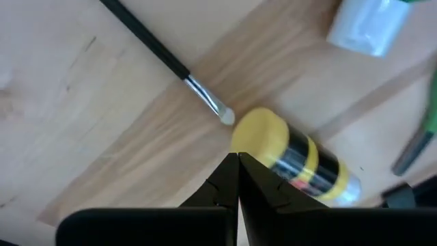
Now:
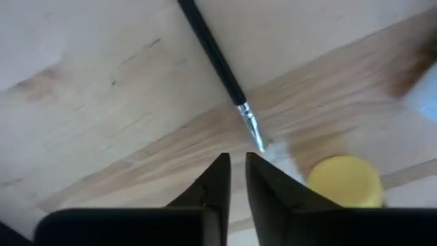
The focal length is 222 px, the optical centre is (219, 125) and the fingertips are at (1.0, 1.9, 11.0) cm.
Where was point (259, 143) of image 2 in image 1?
[216, 111]
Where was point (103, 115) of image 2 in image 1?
[68, 120]
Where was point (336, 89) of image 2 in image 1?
[271, 43]
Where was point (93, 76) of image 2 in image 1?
[46, 86]
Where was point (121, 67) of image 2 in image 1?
[69, 72]
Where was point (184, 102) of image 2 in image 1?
[137, 90]
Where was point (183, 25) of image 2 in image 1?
[112, 19]
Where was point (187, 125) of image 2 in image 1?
[147, 110]
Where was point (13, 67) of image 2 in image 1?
out of view
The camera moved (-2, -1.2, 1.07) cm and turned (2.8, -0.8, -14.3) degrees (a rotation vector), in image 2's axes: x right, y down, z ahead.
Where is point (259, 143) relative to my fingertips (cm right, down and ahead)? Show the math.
In image 1: (216, 111)
Lens distortion: small
Without the rotation = (216, 111) rotated by (-2.8, 0.8, 14.3) degrees = (221, 122)
Parallax in x = 221 - 259 = -38 px
Pixels from centre = 221 - 219 = 2 px
Depth = (focal length · move right - pixels from centre · move ahead) / parallax = (222 · (-2) - 2 · 1.07) / (-38) = (-444 - 2.14) / (-38) = -446.14 / (-38) = 11.7 cm
Right of the camera = (x - centre x) · depth / focal length = (259 - 219) · 11.7 / 222 = 2.1 cm
Down from the camera = (y - centre y) · depth / focal length = (143 - 125) · 11.7 / 222 = 0.9 cm
Offset = (right, down, depth) - fingertips = (2.1, 0.9, 11.7) - (1.0, 1.9, 11.0) = (1.1, -1.0, 0.7) cm
Would closing now pinch that exact spot? maybe
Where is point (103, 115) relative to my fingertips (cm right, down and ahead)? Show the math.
In image 1: (68, 120)
Lens distortion: small
Without the rotation = (68, 120) rotated by (-2.8, 0.8, 14.3) degrees = (78, 94)
Parallax in x = 78 - 103 = -25 px
Pixels from centre = 78 - 219 = -141 px
Depth = (focal length · move right - pixels from centre · move ahead) / parallax = (222 · (-2) - (-141) · 1.07) / (-25) = (-444 - (-150.87)) / (-25) = -293.13 / (-25) = 11.7 cm
Right of the camera = (x - centre x) · depth / focal length = (103 - 219) · 11.7 / 222 = -6.1 cm
Down from the camera = (y - centre y) · depth / focal length = (115 - 125) · 11.7 / 222 = -0.5 cm
Offset = (right, down, depth) - fingertips = (-6.1, -0.5, 11.7) - (1.0, 1.9, 11.0) = (-7.1, -2.4, 0.7) cm
Would closing now pinch that exact spot? no
